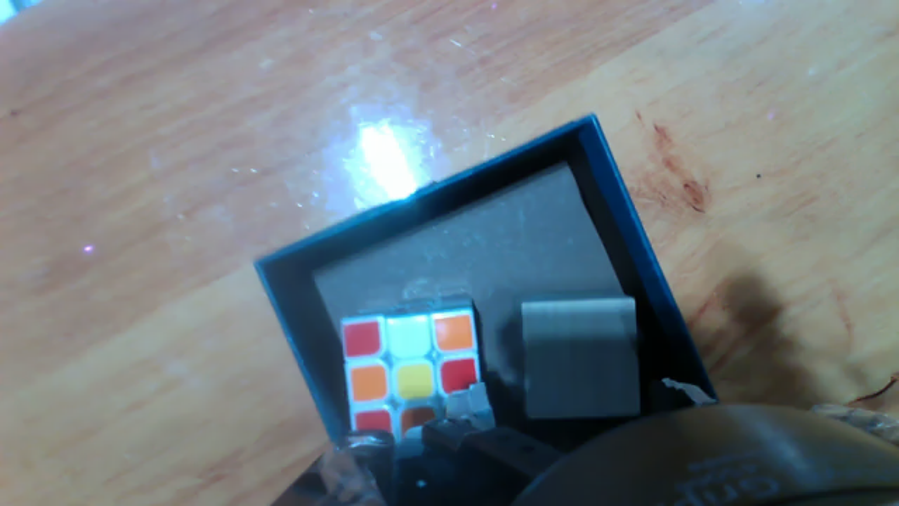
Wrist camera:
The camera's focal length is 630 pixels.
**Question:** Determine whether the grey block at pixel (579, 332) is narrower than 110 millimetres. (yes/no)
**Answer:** yes

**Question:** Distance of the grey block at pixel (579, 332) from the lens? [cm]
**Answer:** 25.9 centimetres

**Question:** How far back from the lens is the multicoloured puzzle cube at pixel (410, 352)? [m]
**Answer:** 0.251 metres

